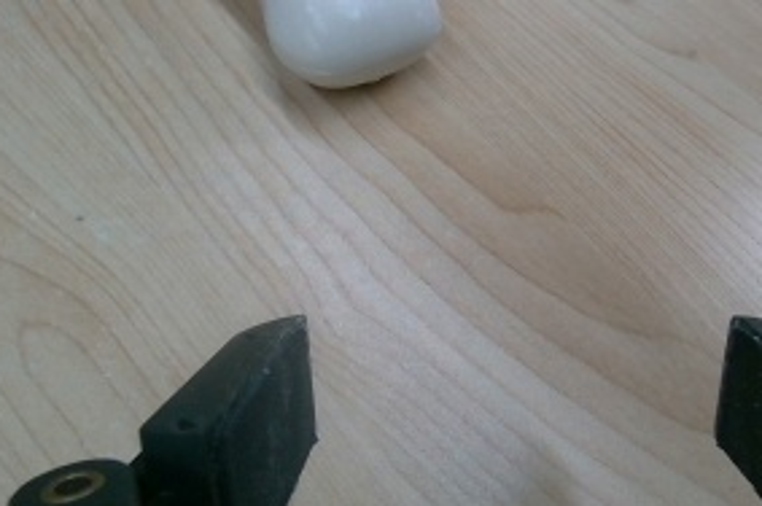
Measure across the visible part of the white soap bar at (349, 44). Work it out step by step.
Real size ≈ 4.5 cm
Edge pixels: (273, 44), (429, 44)
Size in pixels = 429 - 273 = 156 px
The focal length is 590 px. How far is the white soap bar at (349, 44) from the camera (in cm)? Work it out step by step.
Distance from the camera = focal length * real size / size in pixels = 590 * 4.5 / 156 = 17.0 cm
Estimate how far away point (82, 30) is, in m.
0.176
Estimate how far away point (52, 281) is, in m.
0.142
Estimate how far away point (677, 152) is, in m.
0.194
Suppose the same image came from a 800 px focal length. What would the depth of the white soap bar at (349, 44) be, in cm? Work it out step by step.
Distance from the camera = focal length * real size / size in pixels = 800 * 4.5 / 156 = 23.1 cm
